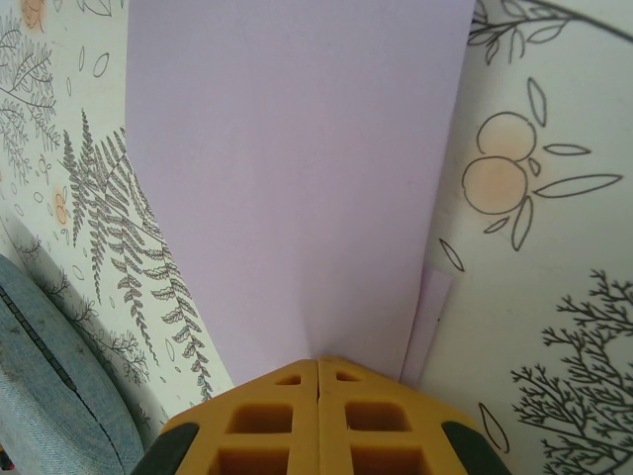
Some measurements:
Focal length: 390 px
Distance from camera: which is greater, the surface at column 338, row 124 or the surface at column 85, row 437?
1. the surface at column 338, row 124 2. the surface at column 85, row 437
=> 2
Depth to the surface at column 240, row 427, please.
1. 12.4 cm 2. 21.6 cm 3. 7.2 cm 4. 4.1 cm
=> 3
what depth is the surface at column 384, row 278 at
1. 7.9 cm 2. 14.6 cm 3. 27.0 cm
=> 1
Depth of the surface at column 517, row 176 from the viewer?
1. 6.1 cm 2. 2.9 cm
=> 1
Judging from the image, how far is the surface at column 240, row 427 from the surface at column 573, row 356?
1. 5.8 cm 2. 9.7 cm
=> 1
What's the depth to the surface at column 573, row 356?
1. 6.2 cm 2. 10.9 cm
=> 1
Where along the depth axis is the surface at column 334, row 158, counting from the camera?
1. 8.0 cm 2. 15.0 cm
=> 1
